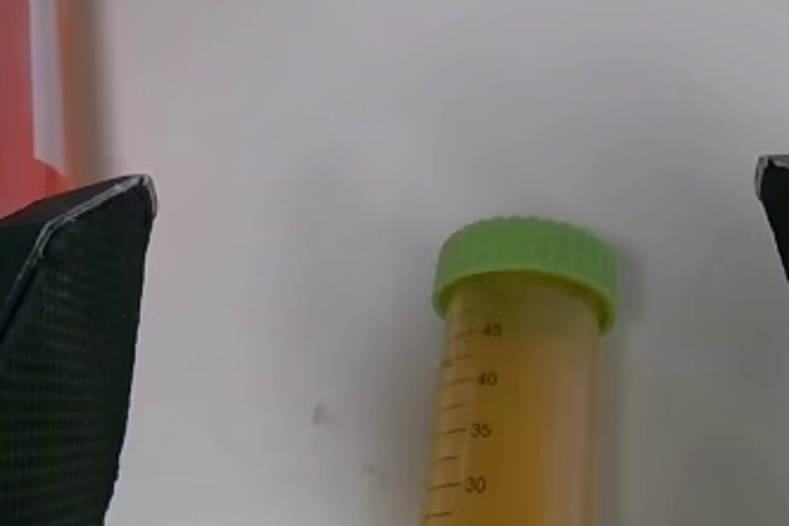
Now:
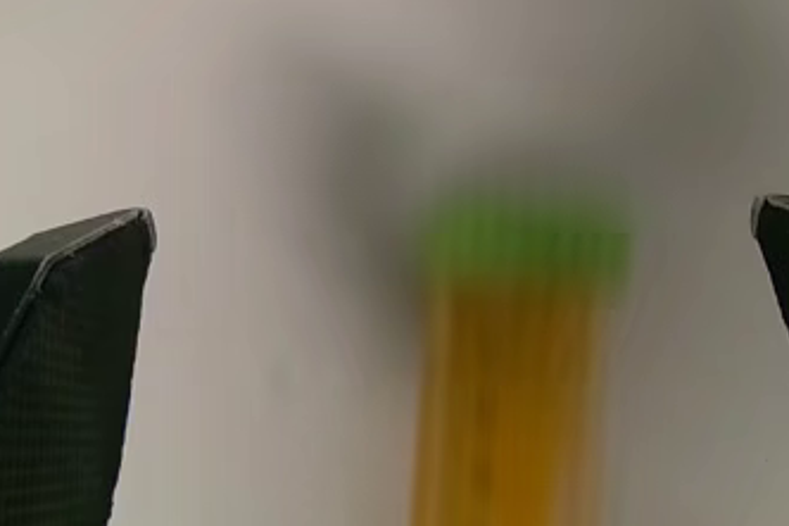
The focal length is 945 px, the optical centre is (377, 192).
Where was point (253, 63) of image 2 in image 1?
[308, 193]
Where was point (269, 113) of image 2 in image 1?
[318, 228]
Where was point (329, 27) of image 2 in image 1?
[372, 169]
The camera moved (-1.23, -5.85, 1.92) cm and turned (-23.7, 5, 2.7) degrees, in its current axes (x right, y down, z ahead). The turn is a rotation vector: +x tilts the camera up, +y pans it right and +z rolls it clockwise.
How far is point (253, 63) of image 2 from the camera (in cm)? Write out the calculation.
Match in image 1: (308, 193)
Lens distortion: small
Without the rotation = (308, 193) rotated by (23.7, -5, -2.7) degrees = (203, -218)
Parallax in y = -218 − 63 = -281 px
Pixels from centre = -218 − 192 = -410 px
Depth = (focal length × move down − pixels from centre × move ahead) ÷ parallax = (945 × (-5.85) − (-410) × 1.92) ÷ (-281) = (-5528.25 − (-787.2)) ÷ (-281) = -4741.05 ÷ (-281) = 16.9 cm
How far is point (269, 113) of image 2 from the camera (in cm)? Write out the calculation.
Match in image 1: (318, 228)
Lens distortion: small
Without the rotation = (318, 228) rotated by (23.7, -5, -2.7) degrees = (218, -177)
Parallax in y = -177 − 113 = -290 px
Pixels from centre = -177 − 192 = -369 px
Depth = (focal length × move down − pixels from centre × move ahead) ÷ parallax = (945 × (-5.85) − (-369) × 1.92) ÷ (-290) = (-5528.25 − (-708.48)) ÷ (-290) = -4819.77 ÷ (-290) = 16.6 cm
